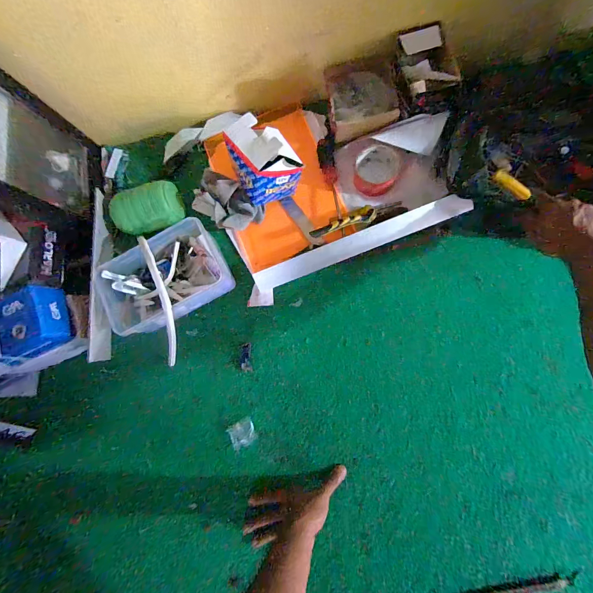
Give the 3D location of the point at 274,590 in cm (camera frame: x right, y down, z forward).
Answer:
(-3.6, 50.0, 52.8)

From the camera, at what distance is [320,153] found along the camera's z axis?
0.638 m

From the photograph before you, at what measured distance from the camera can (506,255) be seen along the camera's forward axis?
558mm

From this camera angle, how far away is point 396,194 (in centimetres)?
61.8

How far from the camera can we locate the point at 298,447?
0.588 meters

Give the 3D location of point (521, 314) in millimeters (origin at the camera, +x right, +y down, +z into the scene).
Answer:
(415, 34, 557)

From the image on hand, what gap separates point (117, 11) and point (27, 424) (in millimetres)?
853

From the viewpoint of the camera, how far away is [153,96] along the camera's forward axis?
2.200 ft

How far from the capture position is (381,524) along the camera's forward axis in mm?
543

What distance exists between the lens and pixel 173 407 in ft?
2.069

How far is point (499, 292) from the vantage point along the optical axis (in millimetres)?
563

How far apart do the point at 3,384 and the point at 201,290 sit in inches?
17.03

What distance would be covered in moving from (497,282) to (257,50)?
63.2 centimetres

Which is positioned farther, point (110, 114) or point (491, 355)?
point (110, 114)

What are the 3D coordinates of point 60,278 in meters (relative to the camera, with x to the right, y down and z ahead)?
(-0.466, -0.037, 0.612)

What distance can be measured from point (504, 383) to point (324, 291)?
36.6 cm

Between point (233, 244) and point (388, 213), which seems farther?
point (233, 244)

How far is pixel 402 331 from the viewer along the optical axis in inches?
23.07

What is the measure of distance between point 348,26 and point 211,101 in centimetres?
31.1

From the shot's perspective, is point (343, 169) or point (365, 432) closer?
point (365, 432)

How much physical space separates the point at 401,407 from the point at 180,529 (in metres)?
0.479
